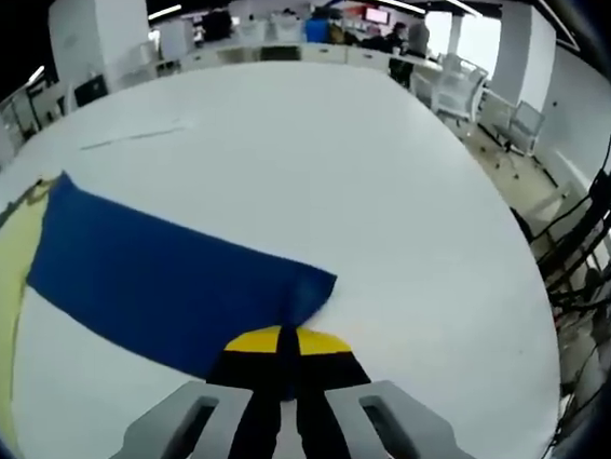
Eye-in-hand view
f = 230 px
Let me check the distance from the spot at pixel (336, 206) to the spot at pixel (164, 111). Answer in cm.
approx 40.2 cm
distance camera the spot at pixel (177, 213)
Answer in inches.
It's roughly 6.7 in from the lens.
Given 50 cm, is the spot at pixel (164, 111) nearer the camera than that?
yes
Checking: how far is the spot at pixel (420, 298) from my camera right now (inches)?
Roughly 5.2 in from the viewpoint.
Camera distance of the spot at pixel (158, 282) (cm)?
Roughly 12.4 cm.
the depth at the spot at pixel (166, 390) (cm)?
Depth: 8.5 cm.
